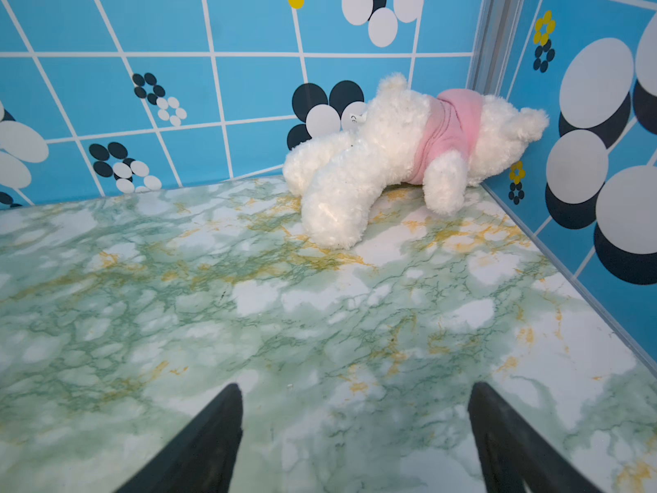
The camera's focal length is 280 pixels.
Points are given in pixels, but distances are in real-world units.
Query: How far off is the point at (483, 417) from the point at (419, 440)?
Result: 4.8 inches
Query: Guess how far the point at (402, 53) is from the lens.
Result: 15.8 inches
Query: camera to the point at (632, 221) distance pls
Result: 9.2 inches
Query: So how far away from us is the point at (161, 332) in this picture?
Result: 10.2 inches
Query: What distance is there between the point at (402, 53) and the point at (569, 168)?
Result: 10.7 inches
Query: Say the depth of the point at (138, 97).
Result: 16.3 inches
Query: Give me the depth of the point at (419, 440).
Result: 7.1 inches
